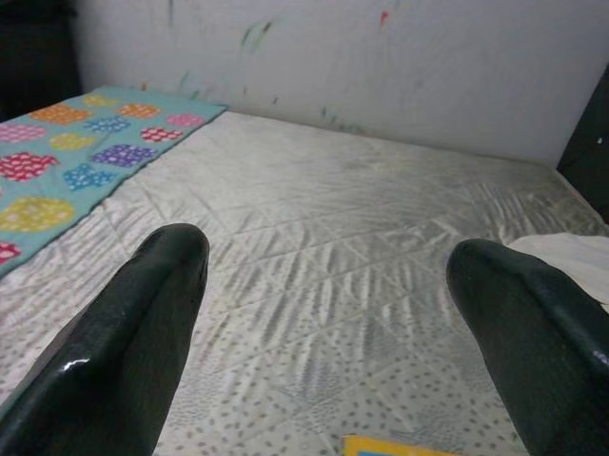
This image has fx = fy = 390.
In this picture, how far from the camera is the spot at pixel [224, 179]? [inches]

Approximately 38.6 inches

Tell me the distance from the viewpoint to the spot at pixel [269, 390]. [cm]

Approximately 49.7 centimetres

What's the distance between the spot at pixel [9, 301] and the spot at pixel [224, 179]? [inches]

Approximately 20.6 inches

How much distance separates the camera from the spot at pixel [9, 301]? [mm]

Approximately 576 millimetres

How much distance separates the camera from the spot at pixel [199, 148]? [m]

Approximately 1.129 metres

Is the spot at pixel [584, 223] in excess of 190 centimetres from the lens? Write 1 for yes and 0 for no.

0

